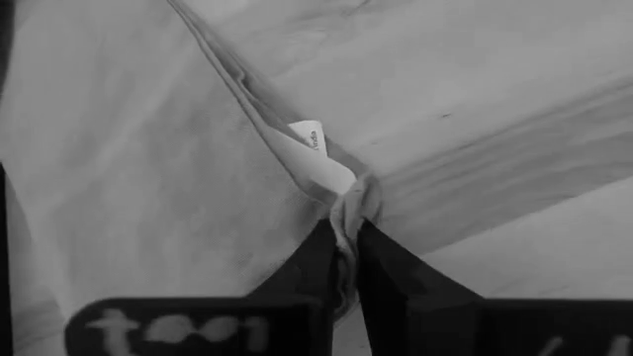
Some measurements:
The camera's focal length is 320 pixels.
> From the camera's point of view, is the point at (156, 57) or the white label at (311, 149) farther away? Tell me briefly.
The point at (156, 57), it's more distant.
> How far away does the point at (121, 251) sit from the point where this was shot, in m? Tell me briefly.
Depth: 0.134m.
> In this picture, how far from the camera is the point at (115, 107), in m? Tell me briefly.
I'd estimate 0.145m.
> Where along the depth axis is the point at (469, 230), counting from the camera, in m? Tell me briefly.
The point at (469, 230) sits about 0.096m away.
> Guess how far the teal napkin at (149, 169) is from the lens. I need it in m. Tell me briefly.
Roughly 0.135m from the viewpoint.
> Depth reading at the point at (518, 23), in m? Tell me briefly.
The depth is 0.102m.
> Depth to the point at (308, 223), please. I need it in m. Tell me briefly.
That's 0.111m.
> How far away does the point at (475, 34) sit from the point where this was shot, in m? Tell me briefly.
Maybe 0.105m.
